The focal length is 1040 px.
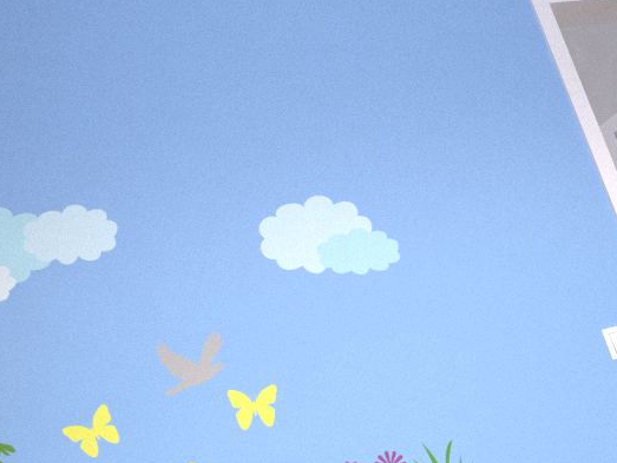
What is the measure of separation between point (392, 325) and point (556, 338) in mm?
434

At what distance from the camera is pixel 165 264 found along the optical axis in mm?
2340

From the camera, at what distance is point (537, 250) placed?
104 inches

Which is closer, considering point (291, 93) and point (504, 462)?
point (504, 462)

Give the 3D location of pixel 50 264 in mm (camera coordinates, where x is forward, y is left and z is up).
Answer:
(2264, 554, -71)

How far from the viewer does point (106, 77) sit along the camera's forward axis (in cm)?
247

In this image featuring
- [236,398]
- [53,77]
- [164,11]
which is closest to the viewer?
[236,398]

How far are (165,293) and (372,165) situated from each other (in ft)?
2.06

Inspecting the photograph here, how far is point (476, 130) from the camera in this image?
8.97 feet

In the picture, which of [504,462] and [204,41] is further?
[204,41]

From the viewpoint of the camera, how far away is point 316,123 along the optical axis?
102 inches

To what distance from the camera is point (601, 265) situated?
106 inches

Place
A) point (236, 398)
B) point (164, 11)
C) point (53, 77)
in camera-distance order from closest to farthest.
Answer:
point (236, 398) < point (53, 77) < point (164, 11)

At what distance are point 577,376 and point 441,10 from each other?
106 cm

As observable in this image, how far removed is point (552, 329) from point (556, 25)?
3.00 ft

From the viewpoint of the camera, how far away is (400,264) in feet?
8.25

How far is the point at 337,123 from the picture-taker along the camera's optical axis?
2.62 m

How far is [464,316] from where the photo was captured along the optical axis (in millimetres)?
2515

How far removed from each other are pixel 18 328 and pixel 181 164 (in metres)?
0.53

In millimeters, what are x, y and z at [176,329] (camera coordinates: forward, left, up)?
(2292, 288, -213)

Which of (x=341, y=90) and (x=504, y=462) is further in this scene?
(x=341, y=90)

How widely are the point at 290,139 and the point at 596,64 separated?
227 cm

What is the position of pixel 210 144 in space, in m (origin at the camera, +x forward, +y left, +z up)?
(2.49, 0.23, 0.21)
